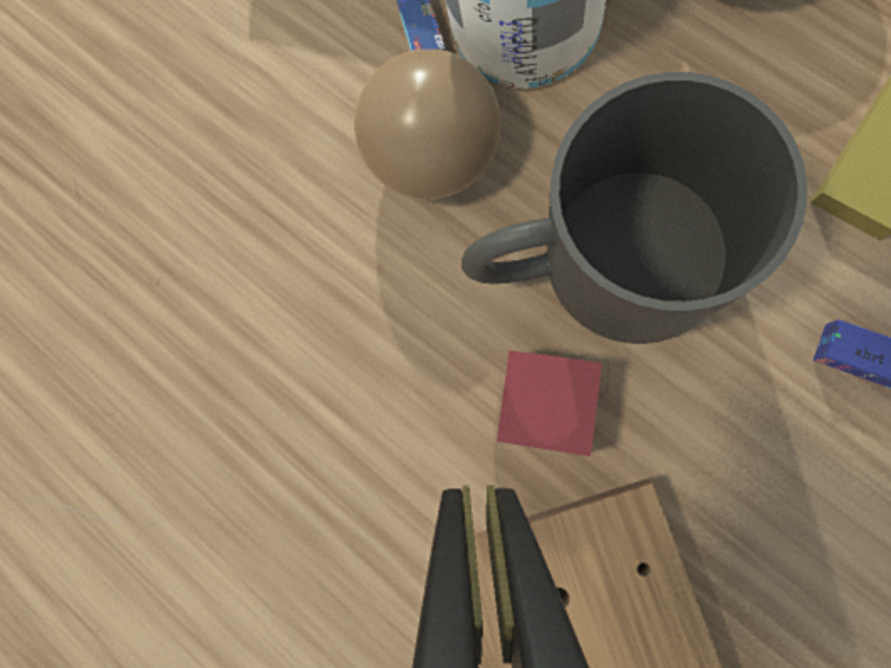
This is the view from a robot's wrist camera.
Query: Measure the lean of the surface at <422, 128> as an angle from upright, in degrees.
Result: 66°.
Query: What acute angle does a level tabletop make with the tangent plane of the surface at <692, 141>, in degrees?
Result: 90°.
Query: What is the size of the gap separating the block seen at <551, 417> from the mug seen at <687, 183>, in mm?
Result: 15 millimetres.
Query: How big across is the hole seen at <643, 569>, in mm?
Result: 6 millimetres.
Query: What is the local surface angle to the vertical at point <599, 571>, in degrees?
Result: 90°.
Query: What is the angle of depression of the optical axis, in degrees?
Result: 81°.
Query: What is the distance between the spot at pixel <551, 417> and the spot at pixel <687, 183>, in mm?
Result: 128 millimetres.
